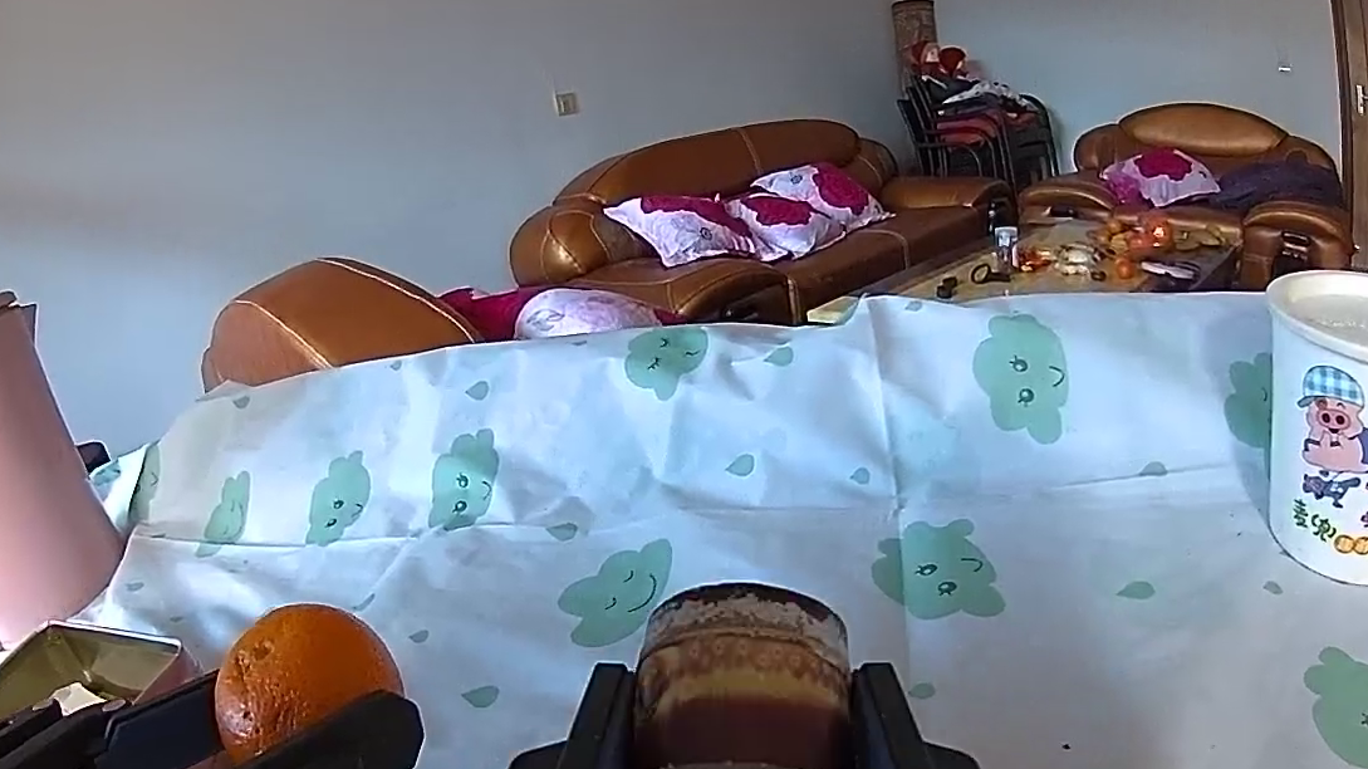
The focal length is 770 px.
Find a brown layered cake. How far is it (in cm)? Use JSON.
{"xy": [744, 704], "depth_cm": 10.2}
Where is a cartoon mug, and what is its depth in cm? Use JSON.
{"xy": [1357, 440], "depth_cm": 19.5}
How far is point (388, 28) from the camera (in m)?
2.14
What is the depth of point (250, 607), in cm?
33.7
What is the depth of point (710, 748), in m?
0.10
